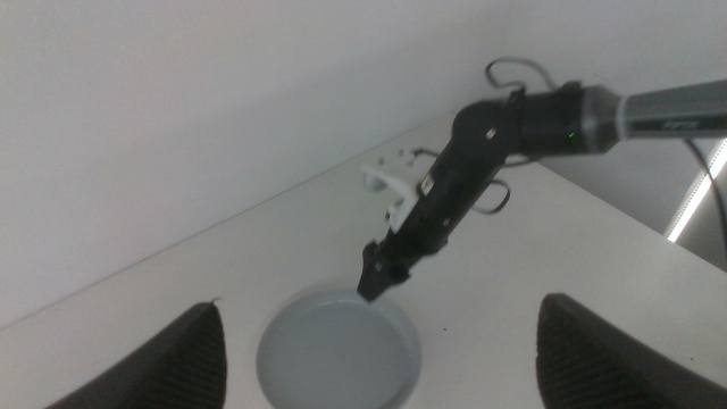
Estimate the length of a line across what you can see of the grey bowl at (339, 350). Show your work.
Real size ≈ 19.0 cm
Edges: (258, 349), (420, 349)
Size in the image = 420 - 258 = 162 px
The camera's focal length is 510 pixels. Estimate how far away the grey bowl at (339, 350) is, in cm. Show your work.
Depth = focal length * real size / size in the image = 510 * 19.0 / 162 = 59.8 cm
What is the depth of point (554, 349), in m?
0.108
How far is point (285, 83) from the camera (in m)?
0.702
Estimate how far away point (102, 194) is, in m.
0.618
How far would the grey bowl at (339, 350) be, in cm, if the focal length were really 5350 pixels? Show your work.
Depth = focal length * real size / size in the image = 5350 * 19.0 / 162 = 627.5 cm
